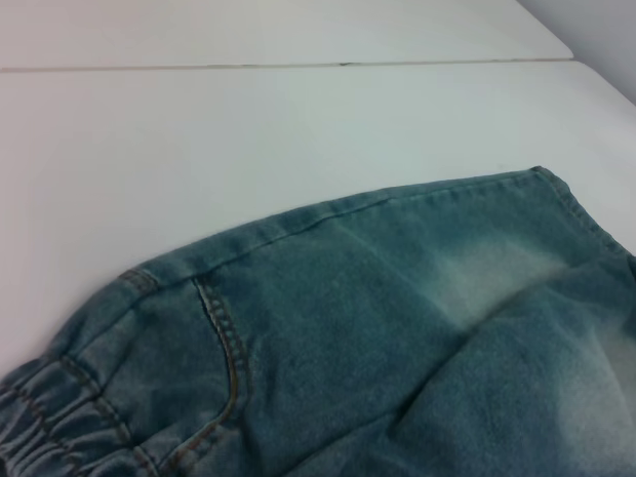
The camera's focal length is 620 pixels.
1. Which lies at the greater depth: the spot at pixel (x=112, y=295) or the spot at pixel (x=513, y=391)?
The farther one is the spot at pixel (x=513, y=391).
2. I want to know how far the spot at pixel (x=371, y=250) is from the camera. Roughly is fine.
387 mm, roughly.
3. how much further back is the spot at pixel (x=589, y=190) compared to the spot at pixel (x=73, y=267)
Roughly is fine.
Close to 298 mm.
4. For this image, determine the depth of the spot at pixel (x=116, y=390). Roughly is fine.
The camera is 256 mm from the spot at pixel (x=116, y=390).
